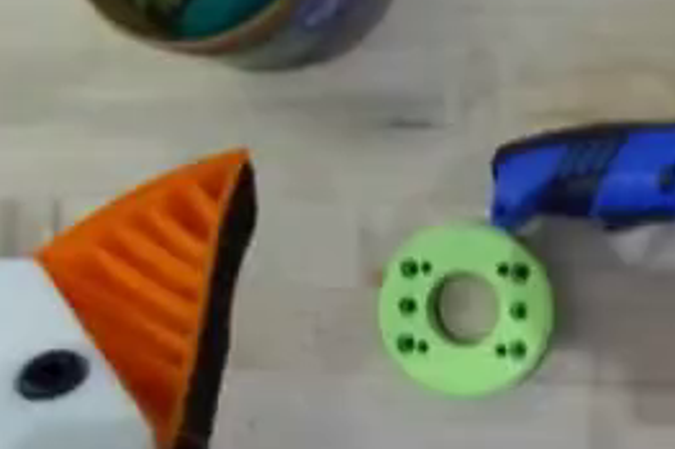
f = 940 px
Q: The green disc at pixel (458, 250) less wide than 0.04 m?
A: no
